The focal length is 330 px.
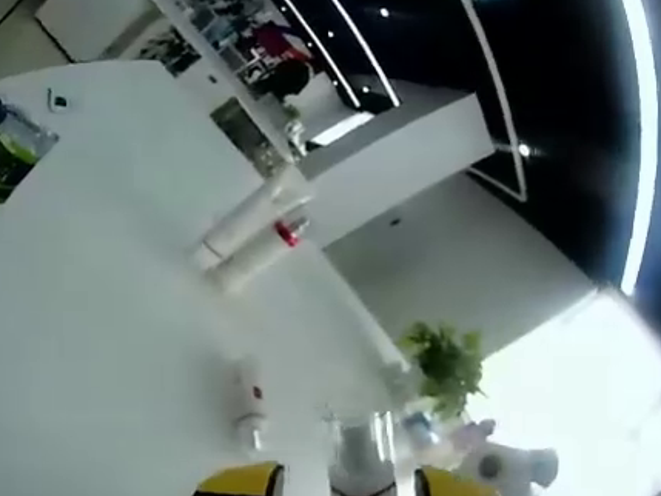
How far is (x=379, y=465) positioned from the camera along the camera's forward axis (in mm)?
123

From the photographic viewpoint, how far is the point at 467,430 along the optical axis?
0.825 meters

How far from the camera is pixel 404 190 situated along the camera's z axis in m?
2.967

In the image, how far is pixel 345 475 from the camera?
12.1cm

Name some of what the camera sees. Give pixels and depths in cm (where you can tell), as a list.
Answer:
- red band [290, 233]
- potted plant [444, 356]: 105.2 cm

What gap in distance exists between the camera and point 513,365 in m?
2.126

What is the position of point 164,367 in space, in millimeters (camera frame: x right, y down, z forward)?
(-159, 103, 262)

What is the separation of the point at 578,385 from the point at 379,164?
2.437 meters

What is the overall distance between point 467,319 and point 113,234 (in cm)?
273.9

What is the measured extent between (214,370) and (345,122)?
5820 millimetres

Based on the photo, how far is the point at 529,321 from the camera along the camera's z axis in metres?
2.291

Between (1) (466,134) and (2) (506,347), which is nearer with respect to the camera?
(2) (506,347)

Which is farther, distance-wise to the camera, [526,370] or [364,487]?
[526,370]

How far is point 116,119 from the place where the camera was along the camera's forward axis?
42.8 cm

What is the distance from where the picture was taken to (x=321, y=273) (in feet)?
3.698

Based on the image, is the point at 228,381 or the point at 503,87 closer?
the point at 228,381

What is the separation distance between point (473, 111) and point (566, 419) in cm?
270.2

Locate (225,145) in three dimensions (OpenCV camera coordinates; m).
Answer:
(-0.332, -0.340, 0.976)
